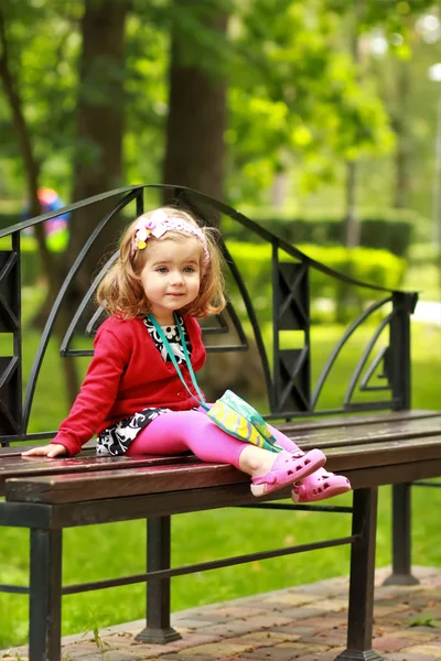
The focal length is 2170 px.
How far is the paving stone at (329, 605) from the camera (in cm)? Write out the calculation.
Opposite edges: (316, 605), (347, 605)
Physical size ≈ 13.0 cm
Apparent size = 347 − 316 = 31 px
Depth = focal length × physical size ÷ apparent size = 2170 × 13.0 ÷ 31 = 910.0 cm
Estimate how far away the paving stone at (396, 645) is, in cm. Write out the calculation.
Opposite edges: (372, 643), (419, 643)
Physical size ≈ 16.9 cm
Apparent size = 419 − 372 = 47 px
Depth = focal length × physical size ÷ apparent size = 2170 × 16.9 ÷ 47 = 780.3 cm
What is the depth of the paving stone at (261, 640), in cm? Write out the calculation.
Opposite edges: (231, 642), (299, 635)
Physical size ≈ 24.9 cm
Apparent size = √((299 − 231)² + (642 − 635)²) = 68 px
Depth = focal length × physical size ÷ apparent size = 2170 × 24.9 ÷ 68 = 794.6 cm
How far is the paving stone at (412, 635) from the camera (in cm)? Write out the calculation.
Opposite edges: (390, 636), (440, 634)
Physical size ≈ 18.7 cm
Apparent size = √((440 − 390)² + (636 − 634)²) = 50 px
Depth = focal length × physical size ÷ apparent size = 2170 × 18.7 ÷ 50 = 811.6 cm
